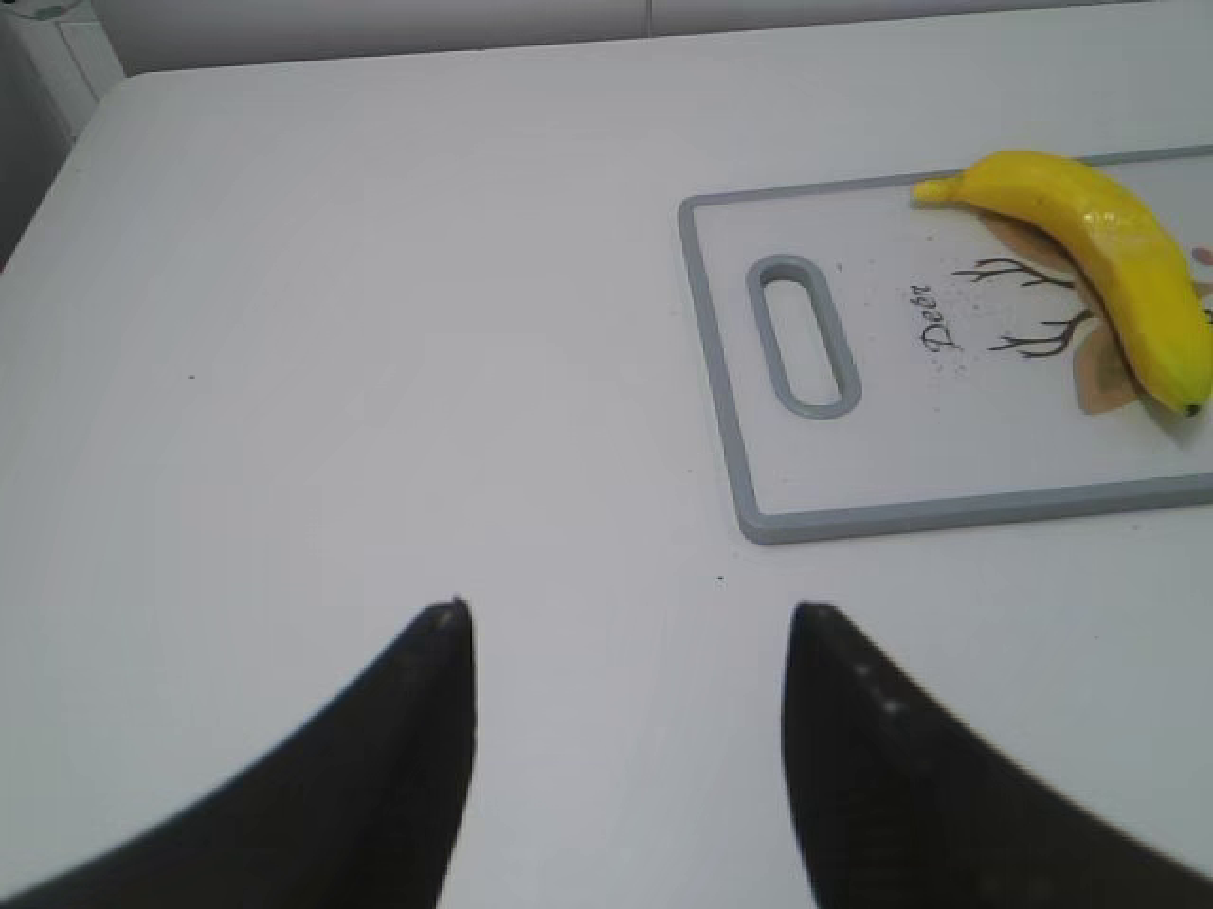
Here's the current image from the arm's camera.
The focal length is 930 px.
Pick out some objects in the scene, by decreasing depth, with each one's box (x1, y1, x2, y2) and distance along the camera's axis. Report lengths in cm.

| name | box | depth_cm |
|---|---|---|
| yellow banana | [914, 152, 1213, 415] | 42.6 |
| white cutting board | [680, 150, 1213, 544] | 41.7 |

